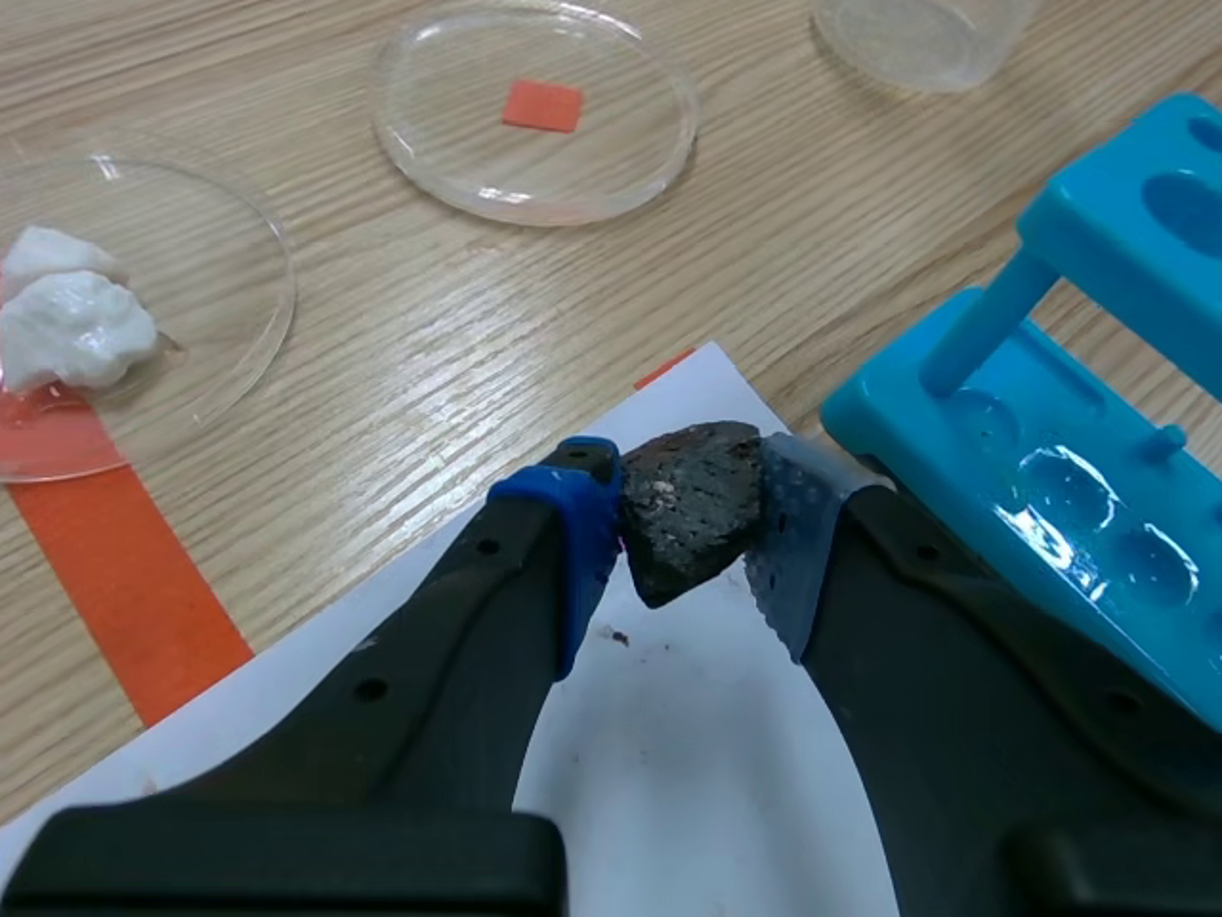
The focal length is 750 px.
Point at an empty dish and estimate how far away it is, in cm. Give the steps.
Pixel: (623, 146)
Opposite edges: (373, 113), (697, 113)
Size in the image = 697 - 373 = 324 px
True size ≈ 9.3 cm
Distance = focal length * true size / size in the image = 750 * 9.3 / 324 = 21.5 cm
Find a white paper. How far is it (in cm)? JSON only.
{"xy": [718, 763], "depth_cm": 13.8}
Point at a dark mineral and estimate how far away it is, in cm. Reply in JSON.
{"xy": [690, 499], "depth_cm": 11.7}
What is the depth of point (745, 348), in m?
0.18
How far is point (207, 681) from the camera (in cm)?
13.3
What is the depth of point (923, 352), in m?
0.17
